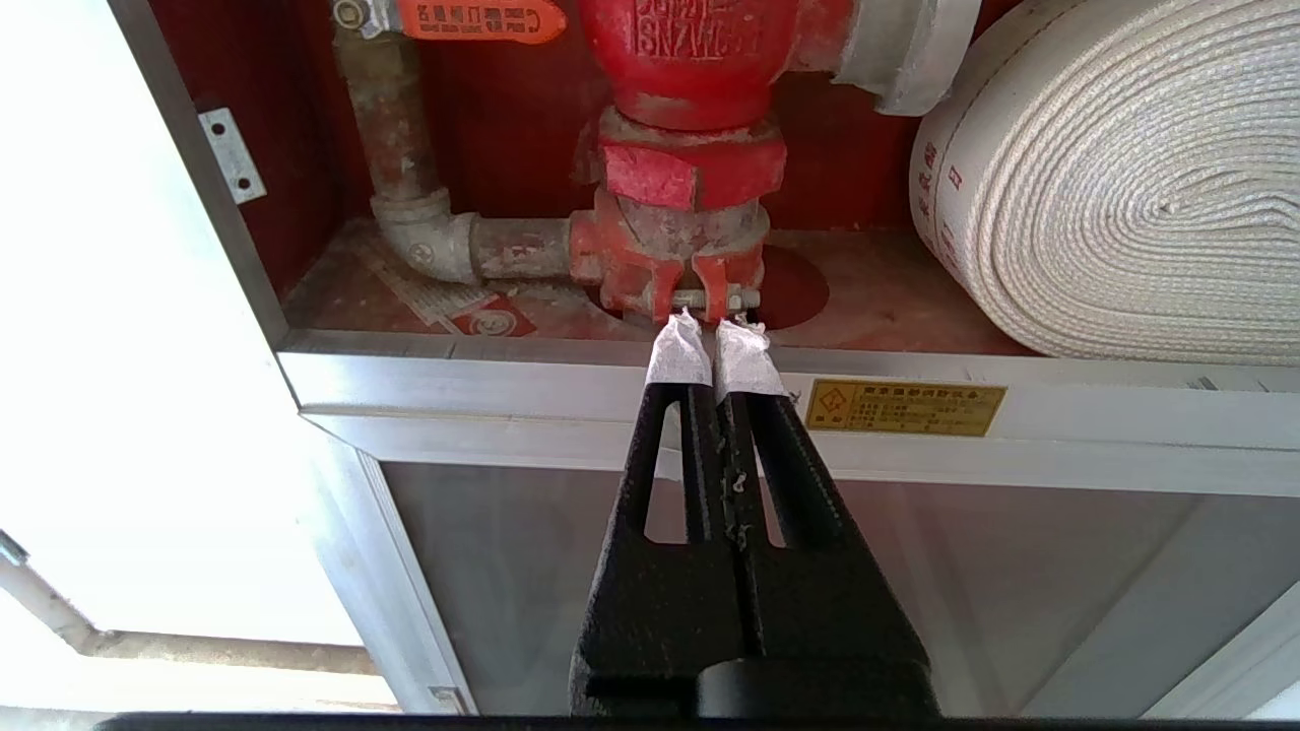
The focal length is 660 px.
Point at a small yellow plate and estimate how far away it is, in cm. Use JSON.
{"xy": [903, 406], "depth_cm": 32.3}
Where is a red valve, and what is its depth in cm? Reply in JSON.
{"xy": [690, 122], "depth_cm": 28.9}
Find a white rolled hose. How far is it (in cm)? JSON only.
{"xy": [1127, 182], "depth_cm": 28.8}
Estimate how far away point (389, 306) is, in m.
0.382
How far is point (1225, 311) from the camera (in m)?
0.319
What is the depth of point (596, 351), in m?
0.323
